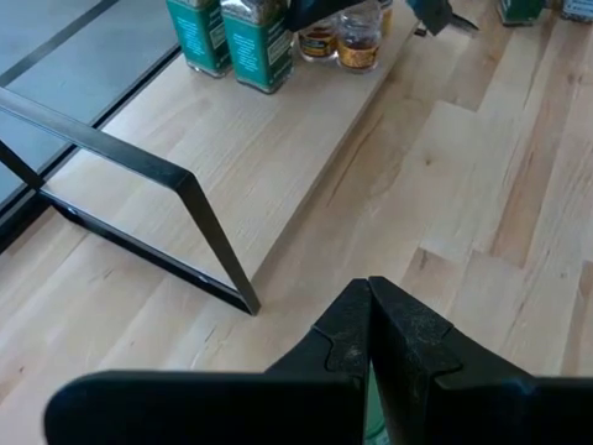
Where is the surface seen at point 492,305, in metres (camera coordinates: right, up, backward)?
(0.157, -0.067, -0.308)

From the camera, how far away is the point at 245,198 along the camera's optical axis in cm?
32.1

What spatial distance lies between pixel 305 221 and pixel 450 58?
27.9 cm

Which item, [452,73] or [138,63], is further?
[138,63]

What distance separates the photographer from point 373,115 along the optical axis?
421mm

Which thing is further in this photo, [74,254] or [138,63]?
[138,63]

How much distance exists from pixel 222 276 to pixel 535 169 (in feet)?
1.017

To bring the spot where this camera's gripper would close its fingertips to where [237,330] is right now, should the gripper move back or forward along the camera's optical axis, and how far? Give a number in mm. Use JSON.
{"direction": "forward", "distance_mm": 204}

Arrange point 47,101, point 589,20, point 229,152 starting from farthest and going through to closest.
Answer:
point 47,101 > point 589,20 > point 229,152

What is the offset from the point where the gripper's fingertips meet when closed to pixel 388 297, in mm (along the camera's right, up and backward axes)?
(2, 3, 20)

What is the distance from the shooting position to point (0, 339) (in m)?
0.322

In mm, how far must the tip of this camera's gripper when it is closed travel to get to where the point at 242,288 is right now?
173

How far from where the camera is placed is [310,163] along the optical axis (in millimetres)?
335

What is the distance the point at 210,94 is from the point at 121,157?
0.746ft

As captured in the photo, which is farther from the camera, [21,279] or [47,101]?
[47,101]

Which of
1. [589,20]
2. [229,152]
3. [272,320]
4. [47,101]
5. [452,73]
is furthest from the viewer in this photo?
[47,101]

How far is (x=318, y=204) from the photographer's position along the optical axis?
36.8 centimetres

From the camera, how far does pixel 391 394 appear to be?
0.258 feet

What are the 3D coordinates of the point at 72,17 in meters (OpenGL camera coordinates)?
(-1.040, 0.952, -1.937)

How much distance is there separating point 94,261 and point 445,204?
312 millimetres

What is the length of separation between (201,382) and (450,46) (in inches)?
20.83

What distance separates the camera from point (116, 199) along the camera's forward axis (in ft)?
1.074

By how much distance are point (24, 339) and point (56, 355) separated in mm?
31

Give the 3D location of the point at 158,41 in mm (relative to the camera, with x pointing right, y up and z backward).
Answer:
(-604, 799, -1813)

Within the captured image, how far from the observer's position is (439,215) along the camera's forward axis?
353mm

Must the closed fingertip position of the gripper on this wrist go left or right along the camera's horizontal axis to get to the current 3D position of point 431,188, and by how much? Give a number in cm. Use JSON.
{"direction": "right", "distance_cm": 10.9}

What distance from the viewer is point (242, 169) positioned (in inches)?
13.22
